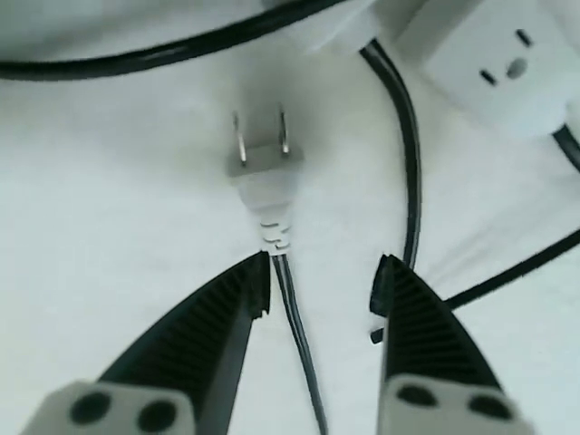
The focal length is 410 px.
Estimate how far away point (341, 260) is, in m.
0.159
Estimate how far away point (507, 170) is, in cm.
15.3
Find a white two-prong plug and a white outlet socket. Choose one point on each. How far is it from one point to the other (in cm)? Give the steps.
White two-prong plug: pixel (265, 171), depth ≈ 13.4 cm
White outlet socket: pixel (500, 58), depth ≈ 11.6 cm
Difference across the image ≈ 7.4 cm
Depth difference = 13.4 − 11.6 = 1.8 cm
Straight-line distance = √(difference across the image² + depth difference²) = √(7.4² + 1.8²) = 7.6 cm
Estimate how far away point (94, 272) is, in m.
0.145
